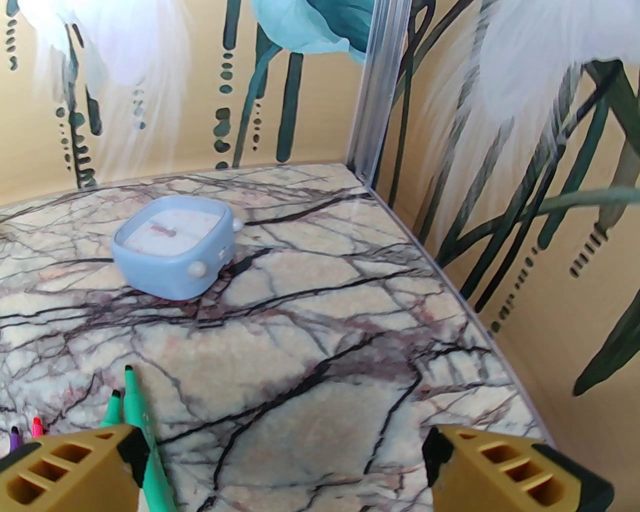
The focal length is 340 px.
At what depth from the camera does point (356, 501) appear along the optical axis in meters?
0.153

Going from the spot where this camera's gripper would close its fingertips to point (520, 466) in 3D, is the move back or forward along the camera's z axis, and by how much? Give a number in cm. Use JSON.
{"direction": "back", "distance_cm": 3.8}

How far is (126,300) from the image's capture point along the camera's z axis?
0.245 metres

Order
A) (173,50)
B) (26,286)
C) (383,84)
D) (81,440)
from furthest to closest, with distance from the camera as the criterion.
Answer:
(383,84) → (173,50) → (26,286) → (81,440)

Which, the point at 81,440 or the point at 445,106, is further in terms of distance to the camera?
the point at 445,106

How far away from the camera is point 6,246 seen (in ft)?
0.879

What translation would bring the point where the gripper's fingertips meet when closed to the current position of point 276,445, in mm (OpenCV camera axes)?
(-10, 62, 88)

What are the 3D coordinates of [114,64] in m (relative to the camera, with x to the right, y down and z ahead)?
(-0.205, -0.230, 0.302)

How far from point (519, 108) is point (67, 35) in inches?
19.34

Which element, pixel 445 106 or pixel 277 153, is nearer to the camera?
pixel 445 106

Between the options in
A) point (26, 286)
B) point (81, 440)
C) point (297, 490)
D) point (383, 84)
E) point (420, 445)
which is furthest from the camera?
point (383, 84)

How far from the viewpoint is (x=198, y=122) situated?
39.5cm

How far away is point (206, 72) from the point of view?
353 mm

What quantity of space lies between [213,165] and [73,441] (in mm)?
421

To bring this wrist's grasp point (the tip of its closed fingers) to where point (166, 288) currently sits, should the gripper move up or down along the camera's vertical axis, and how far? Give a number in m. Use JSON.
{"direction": "up", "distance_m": 0.028}

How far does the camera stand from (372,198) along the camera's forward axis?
1.304 feet

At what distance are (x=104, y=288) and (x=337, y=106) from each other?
0.380 metres

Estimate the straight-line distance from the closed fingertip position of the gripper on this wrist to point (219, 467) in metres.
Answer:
0.110

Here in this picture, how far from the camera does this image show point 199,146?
41.7cm

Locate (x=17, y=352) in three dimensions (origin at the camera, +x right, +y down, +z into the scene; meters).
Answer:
(-0.213, 0.073, 0.187)

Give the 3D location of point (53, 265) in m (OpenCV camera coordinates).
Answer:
(-0.224, 0.006, 0.260)

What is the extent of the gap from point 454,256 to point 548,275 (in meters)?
0.134

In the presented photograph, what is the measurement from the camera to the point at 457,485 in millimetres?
64

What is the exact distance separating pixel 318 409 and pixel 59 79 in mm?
438

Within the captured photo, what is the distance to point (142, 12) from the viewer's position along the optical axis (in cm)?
27.1

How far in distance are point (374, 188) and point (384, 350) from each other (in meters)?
0.302

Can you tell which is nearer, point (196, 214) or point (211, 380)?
point (211, 380)
